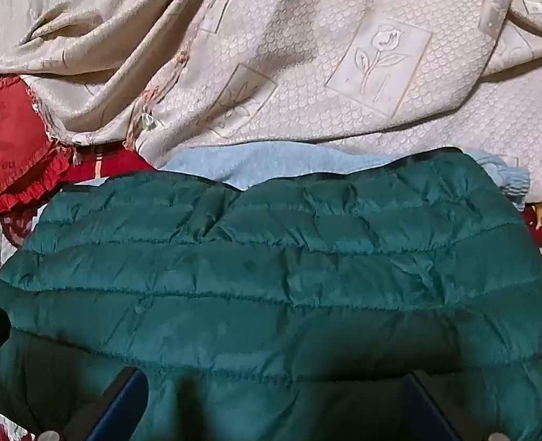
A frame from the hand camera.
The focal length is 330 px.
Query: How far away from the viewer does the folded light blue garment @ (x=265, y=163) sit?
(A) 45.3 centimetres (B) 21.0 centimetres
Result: A
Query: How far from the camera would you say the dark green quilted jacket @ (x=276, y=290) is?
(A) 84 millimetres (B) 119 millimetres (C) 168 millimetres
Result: C
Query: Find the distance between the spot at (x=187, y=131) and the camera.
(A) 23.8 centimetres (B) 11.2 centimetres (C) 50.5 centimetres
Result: C
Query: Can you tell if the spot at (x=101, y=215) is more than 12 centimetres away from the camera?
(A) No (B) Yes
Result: B
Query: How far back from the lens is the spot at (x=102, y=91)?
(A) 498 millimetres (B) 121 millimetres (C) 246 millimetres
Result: A
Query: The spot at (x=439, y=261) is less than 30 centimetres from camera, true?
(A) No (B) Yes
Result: B
